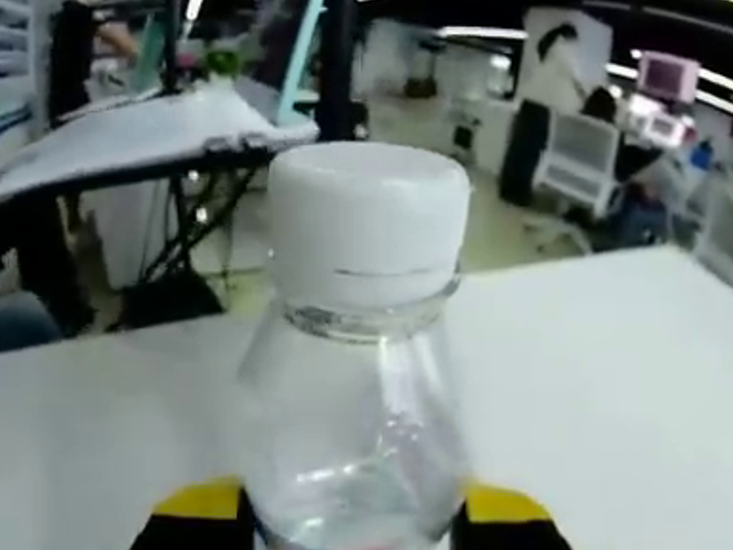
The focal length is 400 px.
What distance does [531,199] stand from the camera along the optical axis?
2.931 meters

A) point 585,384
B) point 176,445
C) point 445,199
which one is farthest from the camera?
point 585,384

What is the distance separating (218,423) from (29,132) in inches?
160.64

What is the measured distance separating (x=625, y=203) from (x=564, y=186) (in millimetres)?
422

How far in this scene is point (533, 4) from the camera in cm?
397.2

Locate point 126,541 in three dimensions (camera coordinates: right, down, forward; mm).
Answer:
(-119, 131, 143)

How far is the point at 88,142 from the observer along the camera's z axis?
10.47 inches

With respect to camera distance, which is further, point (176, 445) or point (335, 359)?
point (176, 445)

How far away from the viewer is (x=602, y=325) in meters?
0.360

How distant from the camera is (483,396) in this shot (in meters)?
0.266

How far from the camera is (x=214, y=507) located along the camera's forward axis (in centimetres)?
7.8

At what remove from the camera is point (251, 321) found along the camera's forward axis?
0.312 metres

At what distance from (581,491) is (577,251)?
8.534ft

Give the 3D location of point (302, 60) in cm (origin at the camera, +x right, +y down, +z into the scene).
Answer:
(-3.9, -13.8, 23.1)

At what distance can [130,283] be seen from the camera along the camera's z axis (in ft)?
5.032

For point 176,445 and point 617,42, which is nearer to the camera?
point 176,445

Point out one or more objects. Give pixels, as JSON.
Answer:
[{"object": "clear plastic bottle", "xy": [357, 413]}]

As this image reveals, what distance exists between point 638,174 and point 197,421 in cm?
256.8
